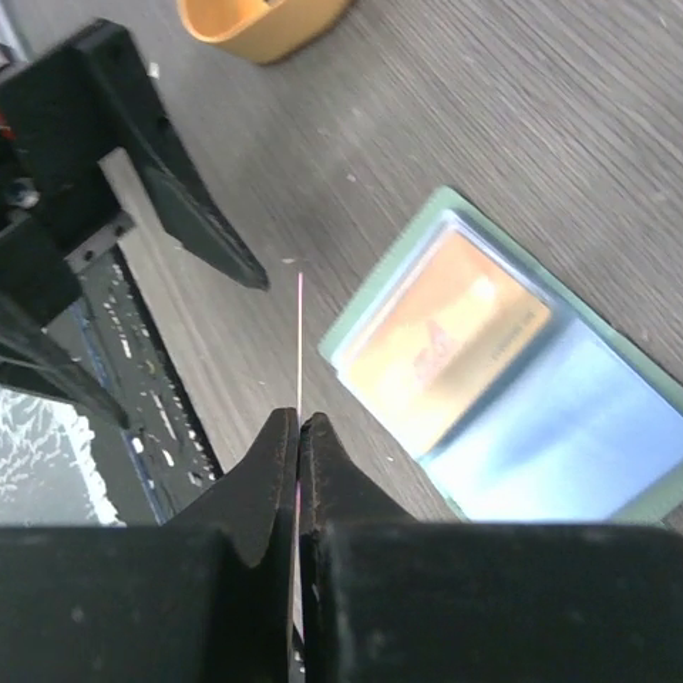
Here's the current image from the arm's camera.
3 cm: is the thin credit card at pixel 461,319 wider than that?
yes
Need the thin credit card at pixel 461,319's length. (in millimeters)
approximately 86 mm
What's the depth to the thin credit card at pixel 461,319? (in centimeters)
approximately 26.1 cm
